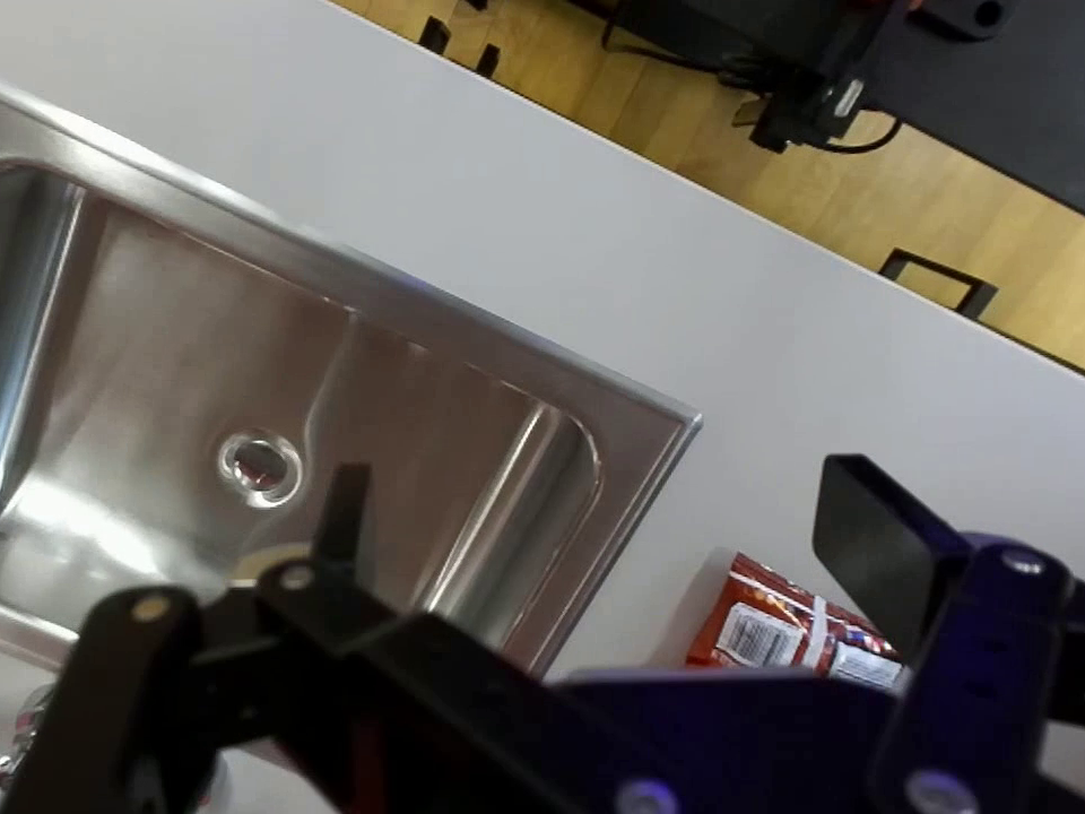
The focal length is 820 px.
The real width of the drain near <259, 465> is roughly 6.6 centimeters.
